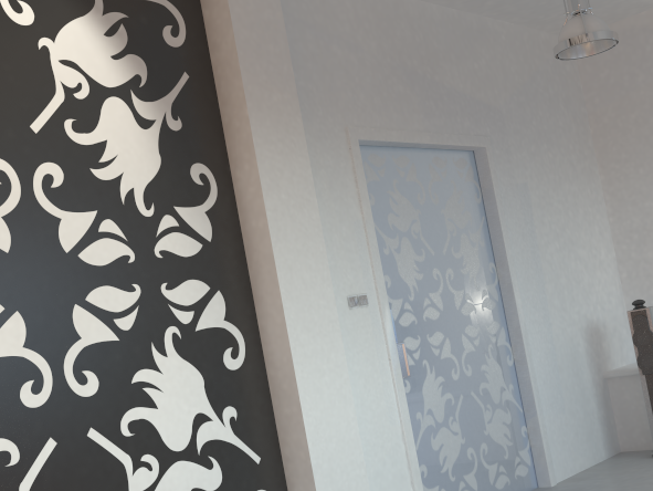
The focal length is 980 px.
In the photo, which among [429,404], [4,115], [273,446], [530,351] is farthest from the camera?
[530,351]

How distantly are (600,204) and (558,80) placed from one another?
1109mm

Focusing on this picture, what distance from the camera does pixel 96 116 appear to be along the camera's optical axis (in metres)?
4.61

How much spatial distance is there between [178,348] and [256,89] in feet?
4.67

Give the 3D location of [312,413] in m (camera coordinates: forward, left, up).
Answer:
(4.97, 0.07, -0.85)

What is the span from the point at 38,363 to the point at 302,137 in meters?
1.93

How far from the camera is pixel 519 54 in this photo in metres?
7.74

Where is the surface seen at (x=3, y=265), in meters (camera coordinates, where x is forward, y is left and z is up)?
(4.11, 1.33, -0.09)

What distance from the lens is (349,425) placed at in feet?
16.9

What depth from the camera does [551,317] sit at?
7312 mm

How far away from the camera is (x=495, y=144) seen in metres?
7.20

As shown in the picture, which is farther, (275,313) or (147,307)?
(275,313)

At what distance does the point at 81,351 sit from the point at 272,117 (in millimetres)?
1636

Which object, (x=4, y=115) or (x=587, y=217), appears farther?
(x=587, y=217)

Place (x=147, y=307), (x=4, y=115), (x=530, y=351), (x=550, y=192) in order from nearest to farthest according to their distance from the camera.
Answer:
(x=4, y=115), (x=147, y=307), (x=530, y=351), (x=550, y=192)

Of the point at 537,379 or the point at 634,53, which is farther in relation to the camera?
the point at 634,53

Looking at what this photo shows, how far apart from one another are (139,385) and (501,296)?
10.9 feet

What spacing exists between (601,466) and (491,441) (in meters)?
1.22

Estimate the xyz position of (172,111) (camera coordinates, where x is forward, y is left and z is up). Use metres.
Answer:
(4.96, 0.76, 0.67)

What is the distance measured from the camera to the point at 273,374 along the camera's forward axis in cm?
504

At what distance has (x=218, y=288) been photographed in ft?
16.2

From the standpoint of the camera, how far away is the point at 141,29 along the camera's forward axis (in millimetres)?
4923

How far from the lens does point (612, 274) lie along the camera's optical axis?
820cm
